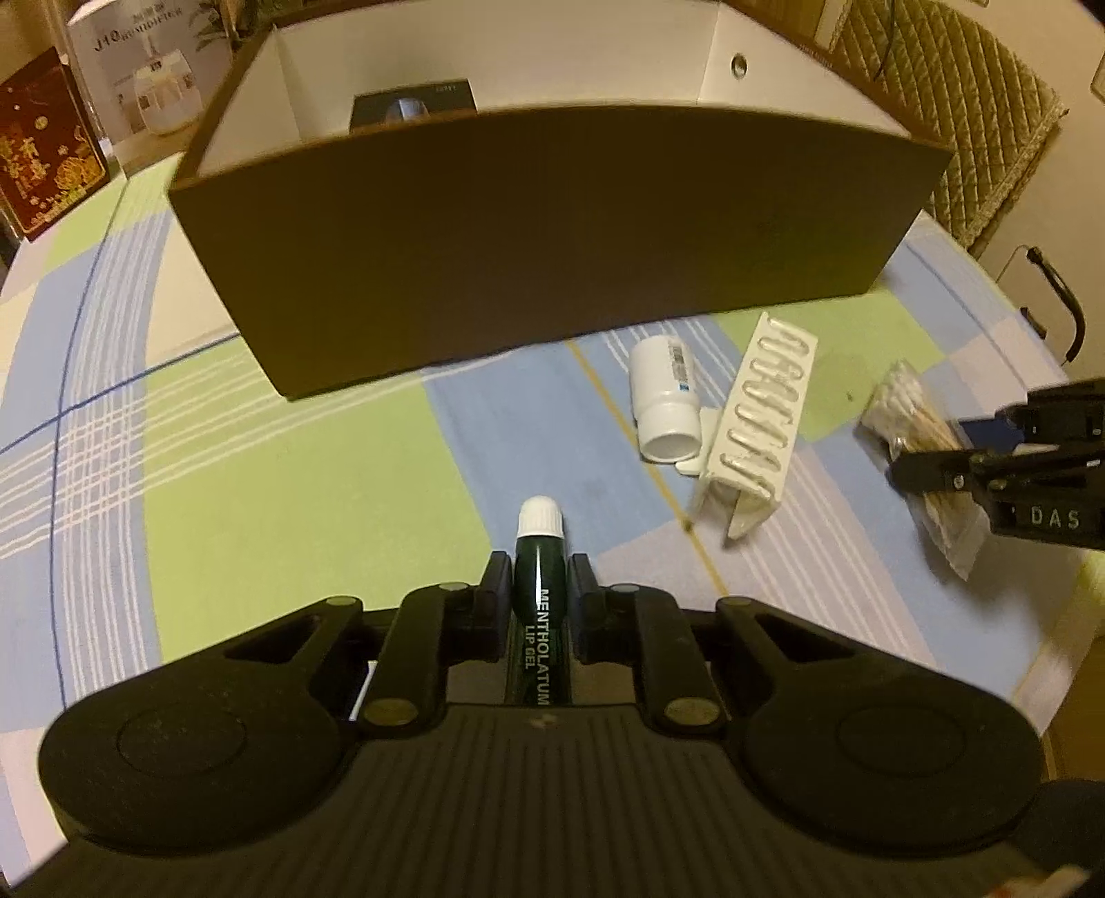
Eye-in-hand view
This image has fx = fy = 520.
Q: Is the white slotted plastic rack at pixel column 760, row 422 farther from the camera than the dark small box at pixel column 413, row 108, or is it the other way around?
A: the dark small box
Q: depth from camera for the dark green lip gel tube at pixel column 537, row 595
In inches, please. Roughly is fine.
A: 5in
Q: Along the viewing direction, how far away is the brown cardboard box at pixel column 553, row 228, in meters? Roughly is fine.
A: 0.17m
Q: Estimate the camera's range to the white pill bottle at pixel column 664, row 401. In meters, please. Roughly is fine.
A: 0.19m
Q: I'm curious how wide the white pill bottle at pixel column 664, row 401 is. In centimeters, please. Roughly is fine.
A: 3cm
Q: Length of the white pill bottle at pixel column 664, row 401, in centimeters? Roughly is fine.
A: 5cm
